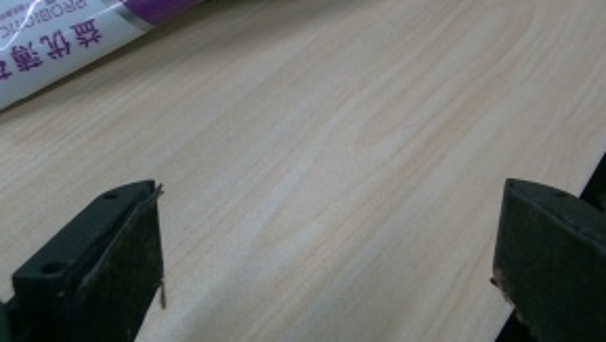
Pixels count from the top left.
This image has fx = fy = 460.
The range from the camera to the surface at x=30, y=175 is 5.5 inches.
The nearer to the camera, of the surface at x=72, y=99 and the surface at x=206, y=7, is the surface at x=72, y=99.
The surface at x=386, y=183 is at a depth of 5.9 inches.
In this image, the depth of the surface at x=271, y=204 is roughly 5.6 inches.
